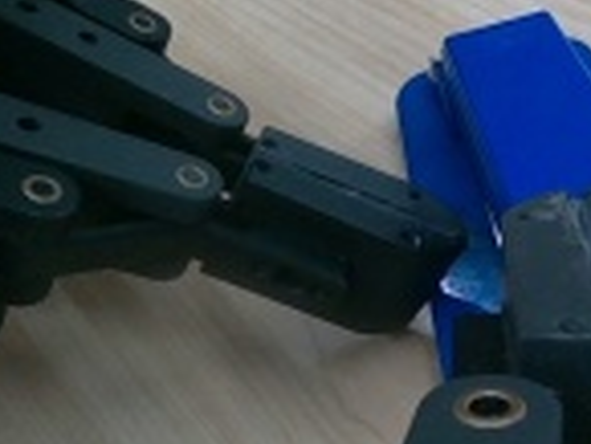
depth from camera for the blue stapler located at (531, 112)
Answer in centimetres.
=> 16 centimetres
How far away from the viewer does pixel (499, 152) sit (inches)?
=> 6 inches
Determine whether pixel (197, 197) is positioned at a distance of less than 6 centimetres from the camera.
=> no
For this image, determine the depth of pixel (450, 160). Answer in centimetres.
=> 18 centimetres
